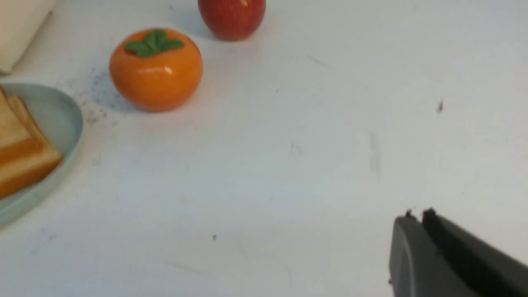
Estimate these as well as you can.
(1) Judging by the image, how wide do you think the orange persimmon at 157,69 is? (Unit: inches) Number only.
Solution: 3.1
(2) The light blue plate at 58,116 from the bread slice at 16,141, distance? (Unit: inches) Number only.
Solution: 2.9
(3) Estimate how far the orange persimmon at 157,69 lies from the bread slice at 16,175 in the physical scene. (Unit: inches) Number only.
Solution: 5.2
